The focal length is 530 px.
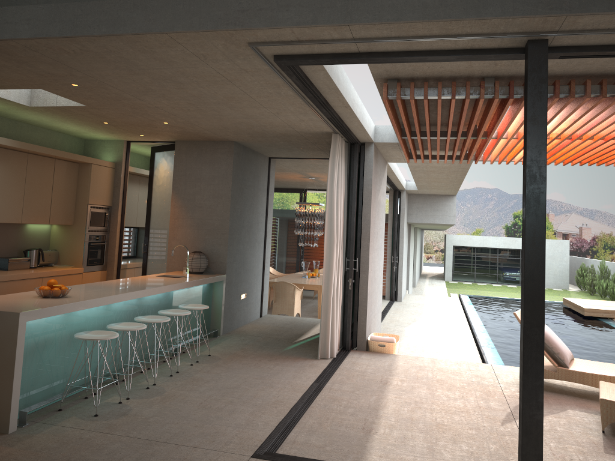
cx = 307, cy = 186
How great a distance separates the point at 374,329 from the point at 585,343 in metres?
4.89

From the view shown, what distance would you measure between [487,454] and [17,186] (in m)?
6.28

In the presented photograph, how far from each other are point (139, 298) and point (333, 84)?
3.29m

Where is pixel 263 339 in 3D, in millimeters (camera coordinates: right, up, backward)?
(-641, -2260, -7810)

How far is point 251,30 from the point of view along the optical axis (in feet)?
11.7

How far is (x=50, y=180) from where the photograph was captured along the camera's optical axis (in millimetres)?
7536

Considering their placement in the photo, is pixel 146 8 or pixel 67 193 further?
pixel 67 193

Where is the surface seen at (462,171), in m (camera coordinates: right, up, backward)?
(3.08, 0.29, -10.58)

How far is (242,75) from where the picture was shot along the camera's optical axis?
4633 mm

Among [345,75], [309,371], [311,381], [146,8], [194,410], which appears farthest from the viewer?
[309,371]

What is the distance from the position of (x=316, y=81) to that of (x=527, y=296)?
8.13ft

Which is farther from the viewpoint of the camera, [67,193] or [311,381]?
[67,193]

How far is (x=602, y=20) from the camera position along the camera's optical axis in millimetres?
3106

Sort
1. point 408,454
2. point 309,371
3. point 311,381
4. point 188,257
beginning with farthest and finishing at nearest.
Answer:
1. point 188,257
2. point 309,371
3. point 311,381
4. point 408,454

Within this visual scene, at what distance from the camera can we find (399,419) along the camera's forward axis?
15.6 feet

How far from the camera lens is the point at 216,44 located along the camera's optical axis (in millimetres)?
3849

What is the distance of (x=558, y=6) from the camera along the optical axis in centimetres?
306

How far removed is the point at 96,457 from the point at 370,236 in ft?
15.5

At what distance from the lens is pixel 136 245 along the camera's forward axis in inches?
421

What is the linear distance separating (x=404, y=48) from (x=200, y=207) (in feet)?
17.2

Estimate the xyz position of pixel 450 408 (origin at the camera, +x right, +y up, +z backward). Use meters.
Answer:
(1.39, -2.16, -5.16)

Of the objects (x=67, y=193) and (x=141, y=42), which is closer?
(x=141, y=42)

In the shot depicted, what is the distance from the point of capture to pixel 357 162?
7.59 metres
